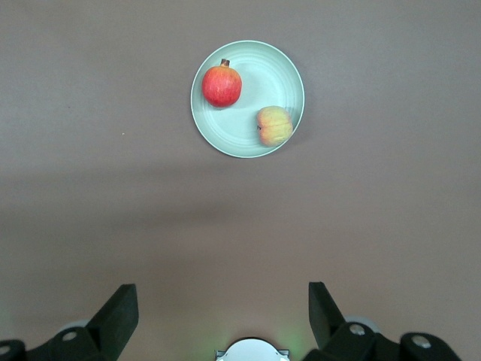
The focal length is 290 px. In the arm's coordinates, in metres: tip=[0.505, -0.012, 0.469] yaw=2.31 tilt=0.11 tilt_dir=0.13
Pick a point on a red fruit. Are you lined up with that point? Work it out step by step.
Red fruit: pixel (221, 82)
Going straight down, the gripper lands at: (249, 164)
Gap right in the image ≈ -0.043 m
Gap up in the image ≈ 0.156 m
Image right, in the arm's axes = (cos(yaw), sin(yaw)) = (cos(2.31), sin(2.31)) = (-0.674, 0.739)
Image up, in the arm's axes = (-sin(yaw), cos(yaw)) = (-0.739, -0.674)
Move = gap right · image right + gap up · image up = -0.043 · (-0.674, 0.739) + 0.156 · (-0.739, -0.674) = (-0.086, -0.137) m
Target = tip + move = (0.505, -0.012) + (-0.086, -0.137) = (0.419, -0.149) m
Distance to move = √((-0.086)² + (-0.137)²) = 0.162 m
Lined up (within 0.02 m)? 0.162 ≥ 0.02, so no
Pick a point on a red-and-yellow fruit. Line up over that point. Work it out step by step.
Red-and-yellow fruit: pixel (274, 123)
Going straight down, the gripper lands at: (249, 164)
Gap right in the image ≈ 0.050 m
Gap up in the image ≈ 0.084 m
Image right, in the arm's axes = (cos(yaw), sin(yaw)) = (cos(2.31), sin(2.31)) = (-0.674, 0.739)
Image up, in the arm's axes = (-sin(yaw), cos(yaw)) = (-0.739, -0.674)
Move = gap right · image right + gap up · image up = 0.050 · (-0.674, 0.739) + 0.084 · (-0.739, -0.674) = (-0.096, -0.020) m
Target = tip + move = (0.505, -0.012) + (-0.096, -0.020) = (0.409, -0.032) m
Distance to move = √((-0.096)² + (-0.020)²) = 0.098 m
Lined up before moving (within 0.02 m)? 0.098 ≥ 0.02, so no
